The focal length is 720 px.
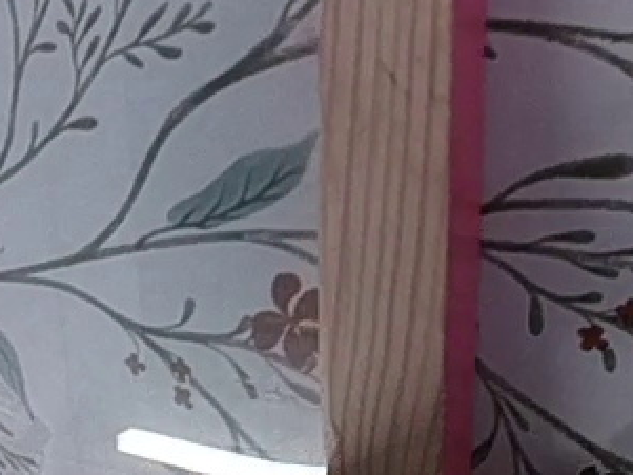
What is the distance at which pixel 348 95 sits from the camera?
90 mm

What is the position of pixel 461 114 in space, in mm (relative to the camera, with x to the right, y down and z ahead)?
(18, -15, 87)

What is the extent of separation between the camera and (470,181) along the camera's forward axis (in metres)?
0.091

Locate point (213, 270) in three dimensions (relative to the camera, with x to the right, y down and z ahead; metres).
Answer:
(-0.016, 0.005, 0.114)

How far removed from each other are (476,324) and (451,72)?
3.5 centimetres

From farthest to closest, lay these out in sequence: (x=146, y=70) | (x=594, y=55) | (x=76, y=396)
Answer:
(x=76, y=396)
(x=146, y=70)
(x=594, y=55)

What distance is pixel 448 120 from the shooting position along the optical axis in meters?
0.085

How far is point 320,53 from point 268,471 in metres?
0.069

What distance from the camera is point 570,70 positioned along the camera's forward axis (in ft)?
0.283

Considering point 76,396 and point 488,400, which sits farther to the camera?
point 76,396

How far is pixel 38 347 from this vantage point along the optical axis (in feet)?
0.442

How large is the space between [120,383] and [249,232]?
0.136 feet

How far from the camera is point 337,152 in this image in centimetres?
9.2

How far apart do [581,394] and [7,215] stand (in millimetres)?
107

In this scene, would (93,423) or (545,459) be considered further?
(93,423)

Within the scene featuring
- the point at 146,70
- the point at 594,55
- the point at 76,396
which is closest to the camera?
the point at 594,55

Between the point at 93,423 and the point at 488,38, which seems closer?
the point at 488,38

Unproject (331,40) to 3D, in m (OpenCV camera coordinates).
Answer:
(0.002, -0.025, 0.090)

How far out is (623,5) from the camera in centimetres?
8.2

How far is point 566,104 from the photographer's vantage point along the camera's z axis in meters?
0.087

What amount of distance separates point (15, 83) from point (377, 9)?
0.075 meters

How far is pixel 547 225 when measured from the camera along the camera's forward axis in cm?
9.1
